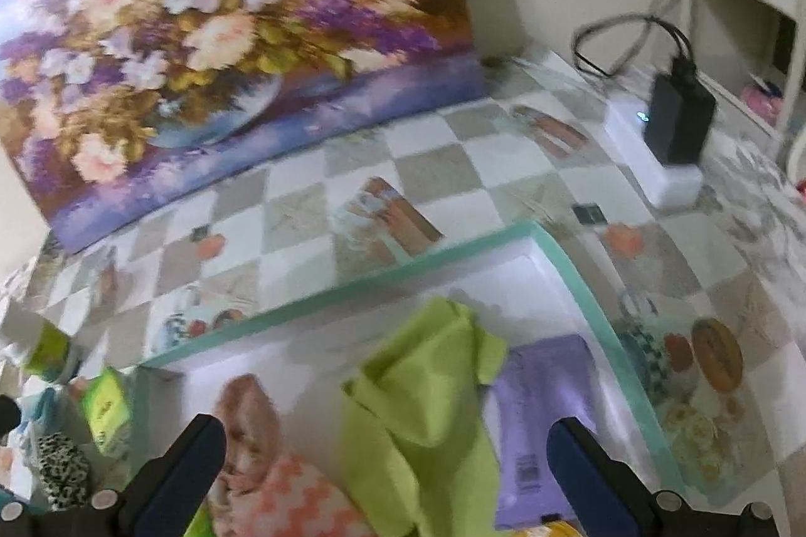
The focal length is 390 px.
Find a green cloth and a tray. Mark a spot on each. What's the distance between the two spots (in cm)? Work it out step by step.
Green cloth: at (419, 464), depth ≈ 16.8 cm
Tray: at (524, 288), depth ≈ 22.8 cm
Offset across the image ≈ 11.0 cm
Depth offset = 22.8 − 16.8 = 6.0 cm
Straight-line distance = √(offset across the image² + depth offset²) = √(11.0² + 6.0²) = 12.5 cm
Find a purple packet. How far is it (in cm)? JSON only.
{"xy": [544, 381], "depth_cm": 17.8}
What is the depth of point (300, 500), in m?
0.16
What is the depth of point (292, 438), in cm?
21.4
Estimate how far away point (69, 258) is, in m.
0.43
